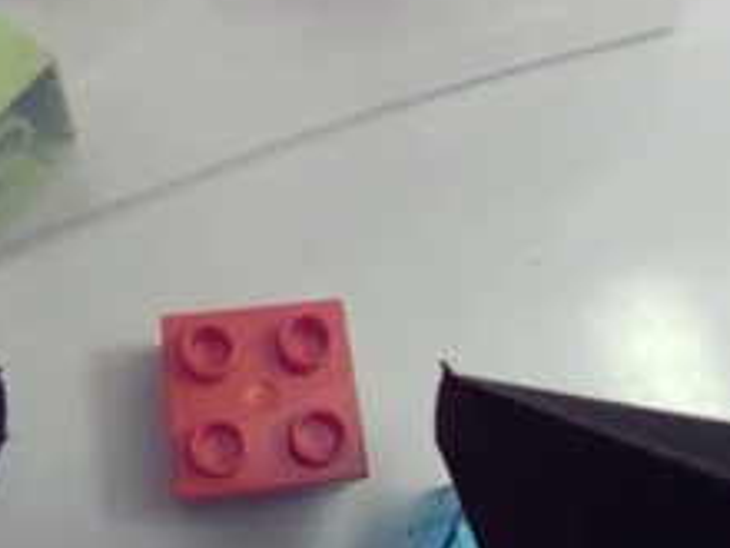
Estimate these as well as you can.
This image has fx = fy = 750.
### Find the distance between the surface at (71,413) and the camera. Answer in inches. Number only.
5.2

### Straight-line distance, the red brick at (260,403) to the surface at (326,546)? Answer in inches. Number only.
1.3

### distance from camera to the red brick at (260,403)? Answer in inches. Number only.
4.8

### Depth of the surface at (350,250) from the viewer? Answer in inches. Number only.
6.1

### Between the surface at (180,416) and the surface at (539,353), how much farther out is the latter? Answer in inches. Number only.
1.4

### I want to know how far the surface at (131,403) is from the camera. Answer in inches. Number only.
5.3

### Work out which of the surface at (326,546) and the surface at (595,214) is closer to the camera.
surface at (326,546)

